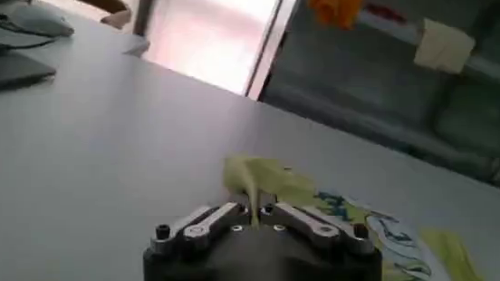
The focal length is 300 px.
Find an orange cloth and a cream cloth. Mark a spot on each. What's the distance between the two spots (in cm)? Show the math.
Orange cloth: pixel (337, 1), depth ~ 105.1 cm
Cream cloth: pixel (444, 46), depth ~ 110.8 cm
Offset across the image ~ 44.5 cm
Depth offset = 110.8 - 105.1 = 5.7 cm
Straight-line distance = sqrt(offset across the image**2 + depth offset**2) = sqrt(44.5**2 + 5.7**2) = 44.9 cm
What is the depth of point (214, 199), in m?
0.284
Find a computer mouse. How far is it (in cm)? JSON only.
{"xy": [33, 17], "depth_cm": 54.4}
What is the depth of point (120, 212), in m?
0.229
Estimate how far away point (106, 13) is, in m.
1.634
